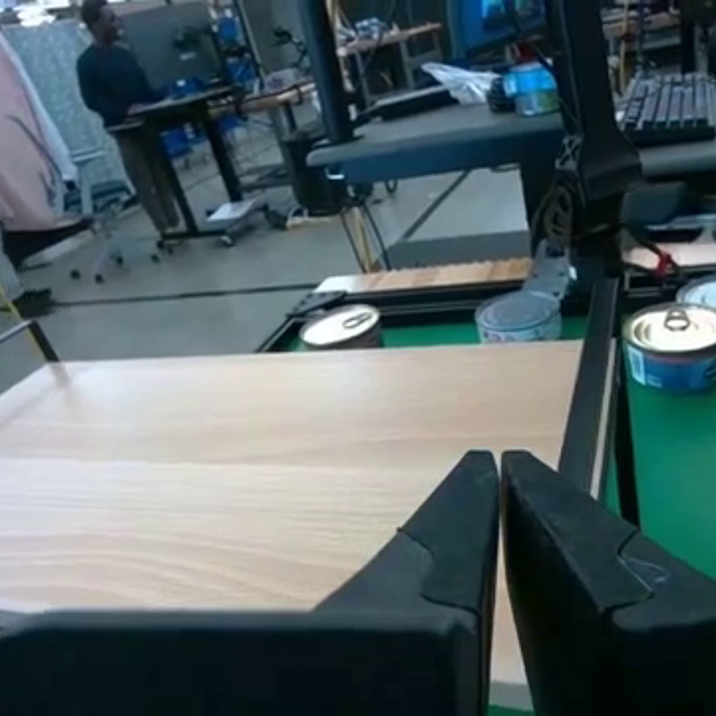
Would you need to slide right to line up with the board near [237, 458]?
no
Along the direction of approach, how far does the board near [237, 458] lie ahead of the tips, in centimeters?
Something like 16.9 cm.
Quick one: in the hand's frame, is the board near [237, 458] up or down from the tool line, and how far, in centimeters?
Move 8.8 cm down.
